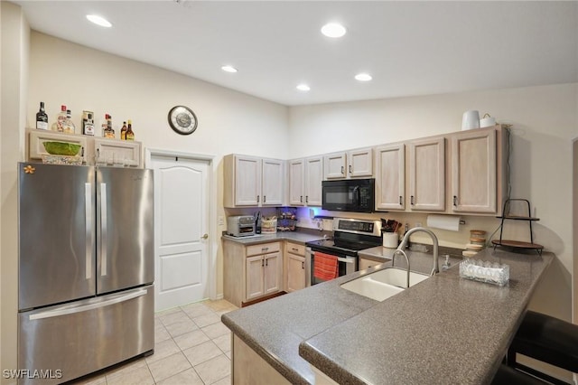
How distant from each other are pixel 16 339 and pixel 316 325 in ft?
8.11

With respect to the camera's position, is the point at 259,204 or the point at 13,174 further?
the point at 259,204

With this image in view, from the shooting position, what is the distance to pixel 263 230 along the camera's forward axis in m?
4.16

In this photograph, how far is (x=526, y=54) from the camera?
1.90 m

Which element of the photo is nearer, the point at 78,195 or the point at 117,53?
the point at 78,195

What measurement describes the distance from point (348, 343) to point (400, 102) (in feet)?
10.6

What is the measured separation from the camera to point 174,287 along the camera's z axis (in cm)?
351

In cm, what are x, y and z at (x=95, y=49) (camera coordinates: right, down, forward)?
(-215, -159, 285)

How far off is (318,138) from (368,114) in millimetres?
919

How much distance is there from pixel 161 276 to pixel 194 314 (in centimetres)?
67

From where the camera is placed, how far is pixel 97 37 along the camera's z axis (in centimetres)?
258

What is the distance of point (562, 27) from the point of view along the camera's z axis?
1580mm

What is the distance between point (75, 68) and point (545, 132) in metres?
4.69

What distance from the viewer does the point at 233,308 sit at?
3.52 metres

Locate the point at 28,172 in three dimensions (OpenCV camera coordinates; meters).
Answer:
(-1.96, -0.15, 1.93)

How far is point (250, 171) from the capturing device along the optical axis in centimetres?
388

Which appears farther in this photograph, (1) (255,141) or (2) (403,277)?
(1) (255,141)

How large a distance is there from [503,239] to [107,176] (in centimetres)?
378

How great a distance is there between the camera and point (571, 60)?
6.23 feet

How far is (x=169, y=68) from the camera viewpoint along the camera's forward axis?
3.29 metres

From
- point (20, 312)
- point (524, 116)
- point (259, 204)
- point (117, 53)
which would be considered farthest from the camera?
point (259, 204)

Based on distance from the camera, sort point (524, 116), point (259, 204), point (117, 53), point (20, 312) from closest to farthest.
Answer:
point (20, 312) < point (524, 116) < point (117, 53) < point (259, 204)

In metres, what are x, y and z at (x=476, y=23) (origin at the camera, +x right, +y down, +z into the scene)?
(1.20, -1.08, 1.64)
